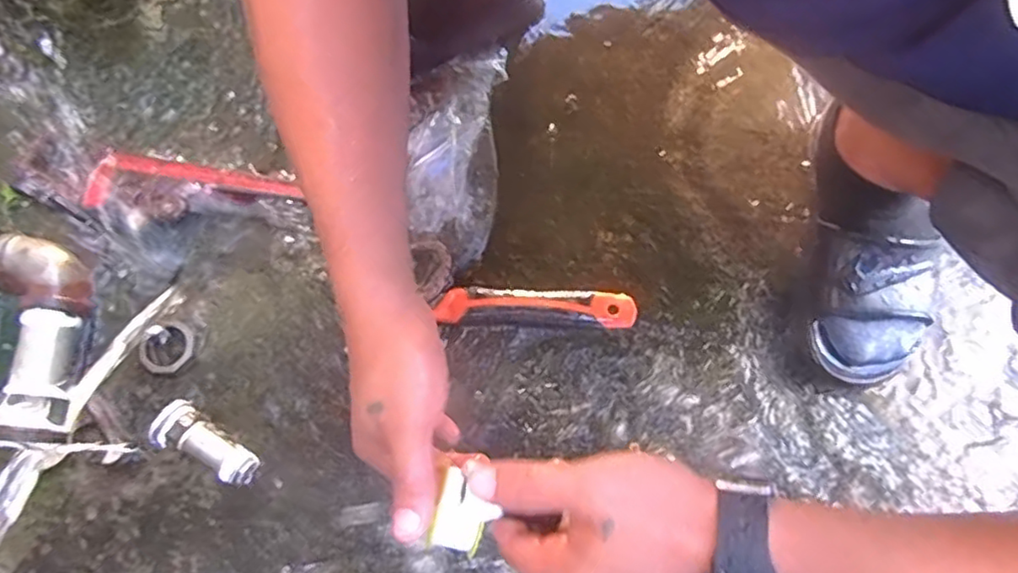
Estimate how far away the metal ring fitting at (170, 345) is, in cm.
54.7
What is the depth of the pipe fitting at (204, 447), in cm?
51.7
